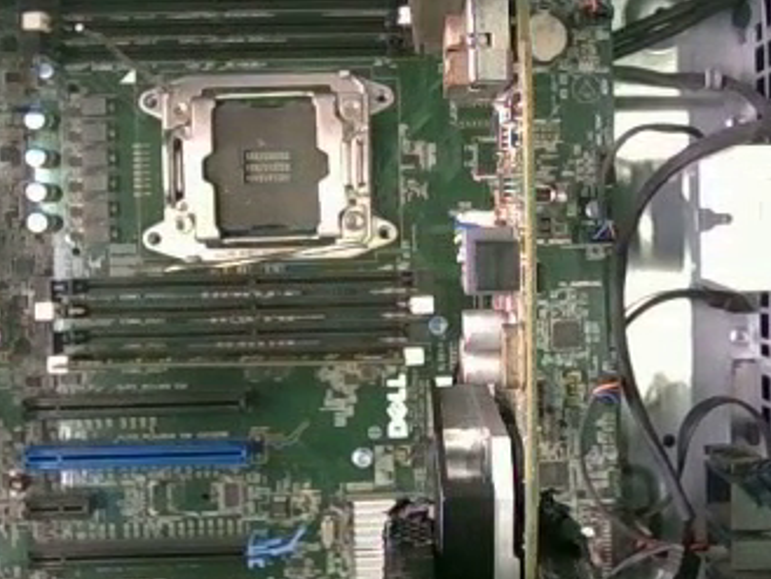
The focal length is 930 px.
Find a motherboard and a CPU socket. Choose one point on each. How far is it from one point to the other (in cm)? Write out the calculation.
Motherboard: at (195, 247), depth ≈ 37.6 cm
CPU socket: at (268, 151), depth ≈ 37.7 cm
Gap across the image ≈ 4.9 cm
Depth gap = 37.7 - 37.6 = 0.1 cm
Total distance = √(gap across the image² + depth gap²) = √(4.9² + 0.1²) = 4.9 cm
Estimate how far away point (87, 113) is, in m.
0.371
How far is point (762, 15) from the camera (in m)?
0.382
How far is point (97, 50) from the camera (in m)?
0.373
